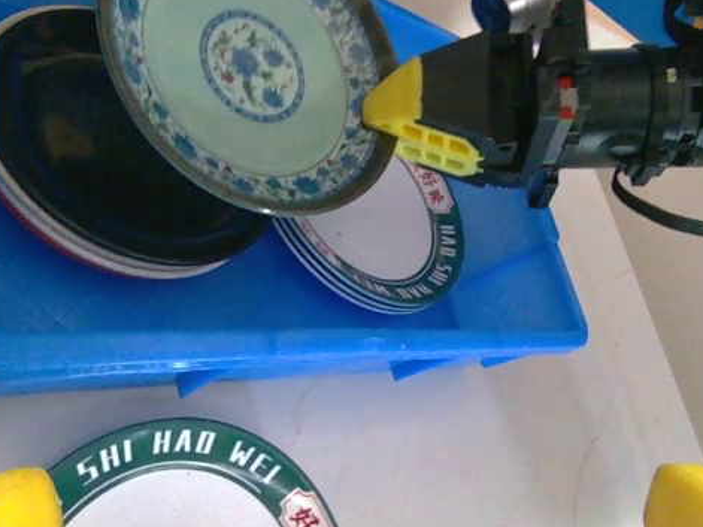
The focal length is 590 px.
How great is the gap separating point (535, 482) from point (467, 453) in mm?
76

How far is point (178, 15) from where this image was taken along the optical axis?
0.834 ft

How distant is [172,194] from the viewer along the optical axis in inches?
11.39

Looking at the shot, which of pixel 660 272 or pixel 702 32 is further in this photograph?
pixel 660 272

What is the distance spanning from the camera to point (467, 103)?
10.71 inches

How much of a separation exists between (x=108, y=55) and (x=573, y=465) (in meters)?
0.460

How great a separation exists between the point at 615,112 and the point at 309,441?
230 mm

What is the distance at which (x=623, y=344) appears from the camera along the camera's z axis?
2.099 feet

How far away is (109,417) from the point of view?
0.266 meters

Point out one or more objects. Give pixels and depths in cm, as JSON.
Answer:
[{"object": "blue-patterned plate", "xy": [244, 63], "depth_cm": 27.3}]

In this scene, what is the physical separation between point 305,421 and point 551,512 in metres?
0.233

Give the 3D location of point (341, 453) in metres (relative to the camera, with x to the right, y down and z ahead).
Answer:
(-0.006, 0.111, 0.342)

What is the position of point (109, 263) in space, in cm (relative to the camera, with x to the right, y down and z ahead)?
(-10.7, 0.0, 25.8)

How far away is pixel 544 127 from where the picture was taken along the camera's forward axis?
250 millimetres

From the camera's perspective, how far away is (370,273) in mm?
381

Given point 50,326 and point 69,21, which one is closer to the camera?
point 50,326

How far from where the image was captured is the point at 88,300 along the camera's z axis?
28.0 cm

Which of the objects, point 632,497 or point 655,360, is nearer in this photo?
point 632,497
